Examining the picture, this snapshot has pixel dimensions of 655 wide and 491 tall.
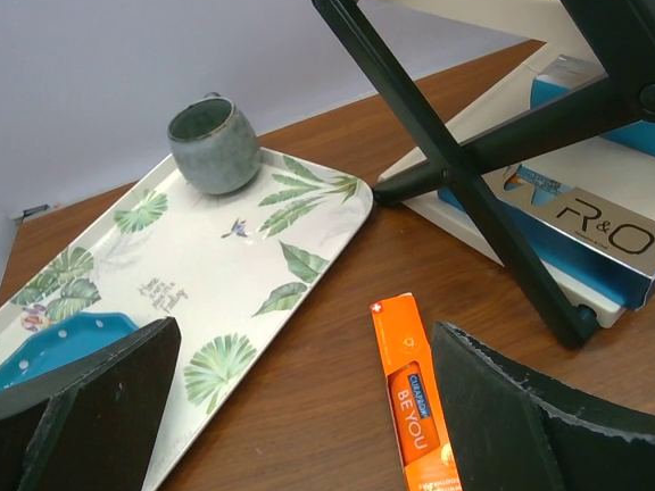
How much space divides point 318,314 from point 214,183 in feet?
0.662

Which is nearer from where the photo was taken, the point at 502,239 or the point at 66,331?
the point at 502,239

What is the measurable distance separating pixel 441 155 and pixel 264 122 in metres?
0.377

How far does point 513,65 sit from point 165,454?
1.904 feet

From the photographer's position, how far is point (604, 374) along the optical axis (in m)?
0.312

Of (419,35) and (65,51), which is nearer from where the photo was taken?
(65,51)

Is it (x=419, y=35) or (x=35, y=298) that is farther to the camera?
(x=419, y=35)

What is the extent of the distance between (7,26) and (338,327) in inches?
18.94

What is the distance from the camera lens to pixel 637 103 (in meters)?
0.180

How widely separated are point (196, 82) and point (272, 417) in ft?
1.398

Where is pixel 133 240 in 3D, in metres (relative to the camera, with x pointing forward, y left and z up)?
(0.518, 0.227, 0.006)

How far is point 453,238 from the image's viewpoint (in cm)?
41.9

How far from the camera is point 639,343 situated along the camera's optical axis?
1.050ft

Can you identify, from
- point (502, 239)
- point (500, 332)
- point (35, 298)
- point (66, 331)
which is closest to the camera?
point (502, 239)

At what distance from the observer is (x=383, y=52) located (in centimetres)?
29.4

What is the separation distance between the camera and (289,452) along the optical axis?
12.99 inches

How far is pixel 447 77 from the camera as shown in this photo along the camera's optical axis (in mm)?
582

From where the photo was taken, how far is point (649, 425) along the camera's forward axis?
0.067 metres

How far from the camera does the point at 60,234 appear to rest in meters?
0.570

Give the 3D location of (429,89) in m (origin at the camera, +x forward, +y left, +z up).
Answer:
(0.576, -0.131, 0.202)

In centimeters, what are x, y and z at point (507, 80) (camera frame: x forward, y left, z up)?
(50.0, -20.3, 18.6)

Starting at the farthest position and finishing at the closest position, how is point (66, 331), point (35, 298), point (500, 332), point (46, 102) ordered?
1. point (46, 102)
2. point (35, 298)
3. point (66, 331)
4. point (500, 332)

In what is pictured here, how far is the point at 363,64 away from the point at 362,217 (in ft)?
0.554
